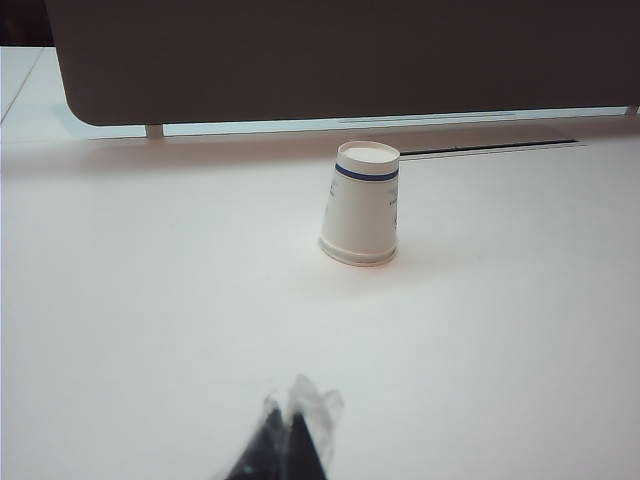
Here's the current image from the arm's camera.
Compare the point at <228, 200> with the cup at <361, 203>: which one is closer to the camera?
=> The cup at <361, 203> is in front.
